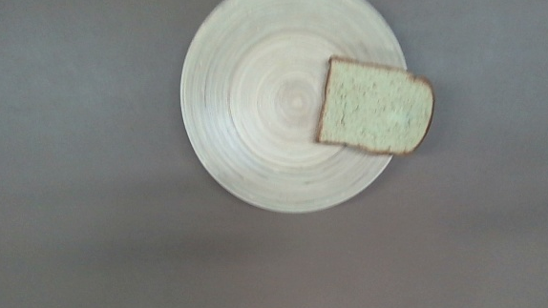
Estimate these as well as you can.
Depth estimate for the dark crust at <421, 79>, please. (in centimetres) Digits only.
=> 45.9
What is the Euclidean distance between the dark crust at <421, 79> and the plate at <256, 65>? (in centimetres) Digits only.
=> 21.8
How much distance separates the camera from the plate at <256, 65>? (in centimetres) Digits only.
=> 50.3
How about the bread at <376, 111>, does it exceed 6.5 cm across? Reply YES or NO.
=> YES.
